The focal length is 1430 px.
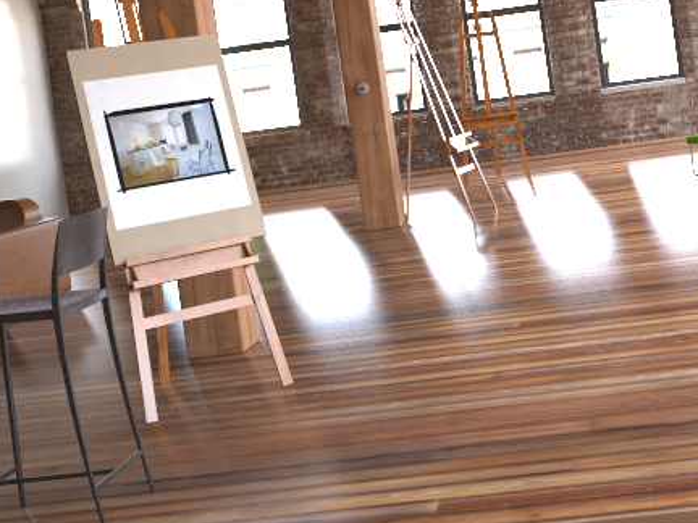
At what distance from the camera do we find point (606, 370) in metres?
5.71

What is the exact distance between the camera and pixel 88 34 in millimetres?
17068

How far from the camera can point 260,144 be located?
54.8 ft

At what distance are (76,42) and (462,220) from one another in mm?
7307

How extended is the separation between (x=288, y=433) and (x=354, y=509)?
42.9 inches

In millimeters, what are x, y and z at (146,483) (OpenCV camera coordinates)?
(-689, 753, 5213)

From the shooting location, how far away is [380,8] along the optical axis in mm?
16320

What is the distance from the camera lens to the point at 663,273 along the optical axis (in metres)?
7.62

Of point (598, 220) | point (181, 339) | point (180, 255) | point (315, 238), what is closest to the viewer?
point (180, 255)

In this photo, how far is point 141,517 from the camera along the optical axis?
15.8ft

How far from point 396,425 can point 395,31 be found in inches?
448

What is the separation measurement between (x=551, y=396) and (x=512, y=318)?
162cm

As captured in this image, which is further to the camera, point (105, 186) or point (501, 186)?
point (501, 186)

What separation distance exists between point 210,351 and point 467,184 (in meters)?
7.06

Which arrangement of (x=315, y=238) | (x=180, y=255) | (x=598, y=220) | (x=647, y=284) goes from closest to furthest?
(x=180, y=255), (x=647, y=284), (x=598, y=220), (x=315, y=238)

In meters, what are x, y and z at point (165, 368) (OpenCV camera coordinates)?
(-0.83, 0.48, 6.83)

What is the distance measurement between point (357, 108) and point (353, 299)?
3.39 m

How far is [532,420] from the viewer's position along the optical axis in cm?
516

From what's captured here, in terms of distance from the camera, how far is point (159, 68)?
6.41 meters

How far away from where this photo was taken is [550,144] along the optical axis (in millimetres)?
15993

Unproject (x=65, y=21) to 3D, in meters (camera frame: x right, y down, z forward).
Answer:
(-3.31, -2.81, 16.95)

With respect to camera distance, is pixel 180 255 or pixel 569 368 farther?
pixel 180 255

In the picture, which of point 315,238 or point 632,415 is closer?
point 632,415
